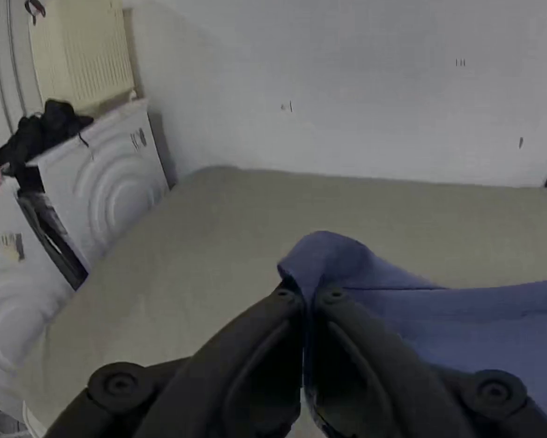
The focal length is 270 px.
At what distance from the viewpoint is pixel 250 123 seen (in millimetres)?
1036

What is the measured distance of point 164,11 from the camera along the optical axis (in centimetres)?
82.4

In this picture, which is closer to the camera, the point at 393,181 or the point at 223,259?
the point at 223,259

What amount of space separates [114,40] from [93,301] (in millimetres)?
965

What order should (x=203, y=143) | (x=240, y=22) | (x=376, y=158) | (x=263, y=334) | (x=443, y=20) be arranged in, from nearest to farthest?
(x=263, y=334)
(x=443, y=20)
(x=240, y=22)
(x=376, y=158)
(x=203, y=143)

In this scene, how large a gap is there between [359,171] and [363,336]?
1.02 meters

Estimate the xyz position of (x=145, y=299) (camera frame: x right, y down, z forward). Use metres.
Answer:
(-0.334, 0.218, 0.640)

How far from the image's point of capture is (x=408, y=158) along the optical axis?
36.32 inches

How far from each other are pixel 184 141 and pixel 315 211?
73.3 centimetres

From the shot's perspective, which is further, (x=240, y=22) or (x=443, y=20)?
(x=240, y=22)

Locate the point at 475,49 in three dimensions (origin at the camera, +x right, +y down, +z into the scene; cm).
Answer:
(67.9, -55.0, 58.7)

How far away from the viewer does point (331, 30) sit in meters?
0.72

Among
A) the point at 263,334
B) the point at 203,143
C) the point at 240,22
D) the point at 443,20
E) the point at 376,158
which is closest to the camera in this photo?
the point at 263,334

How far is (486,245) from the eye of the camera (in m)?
0.61

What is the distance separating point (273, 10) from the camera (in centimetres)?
73.0

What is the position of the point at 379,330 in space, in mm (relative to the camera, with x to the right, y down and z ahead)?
(32, 36, 76)

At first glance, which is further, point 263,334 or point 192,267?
point 192,267

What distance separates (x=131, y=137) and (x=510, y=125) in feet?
4.94

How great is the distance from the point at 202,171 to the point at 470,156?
1.14 metres

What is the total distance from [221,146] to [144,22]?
0.68 meters

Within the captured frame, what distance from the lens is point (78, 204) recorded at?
2.470 feet

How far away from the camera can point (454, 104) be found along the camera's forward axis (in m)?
0.73

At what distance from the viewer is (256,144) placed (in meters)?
1.09
